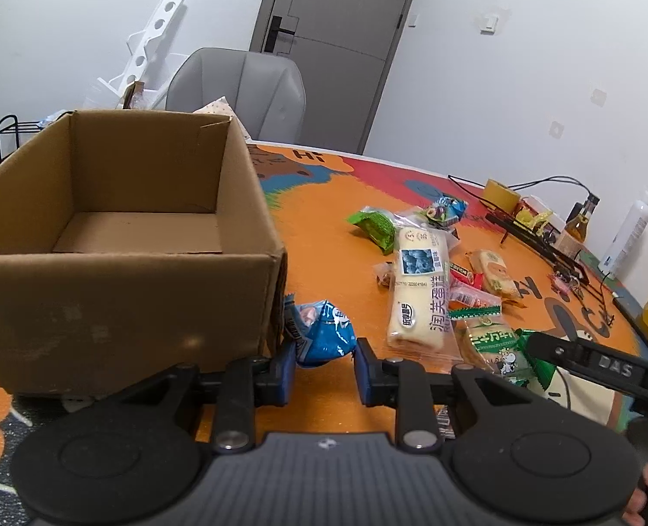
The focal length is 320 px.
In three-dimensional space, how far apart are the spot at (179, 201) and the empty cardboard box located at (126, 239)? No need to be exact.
Just about 62 mm.
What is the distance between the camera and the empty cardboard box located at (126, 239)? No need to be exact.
231 mm or so.
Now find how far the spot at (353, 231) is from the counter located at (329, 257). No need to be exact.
Just about 66 mm.
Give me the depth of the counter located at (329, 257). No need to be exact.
Approximately 302 mm.
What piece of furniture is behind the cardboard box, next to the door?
A gray chair
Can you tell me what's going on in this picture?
A black gripper reaches toward a colorful table holding an open cardboard box and a scattering of packaged snacks, with a gray chair and a door in the background.
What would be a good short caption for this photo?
Robot gripper facing a snack-strewn table
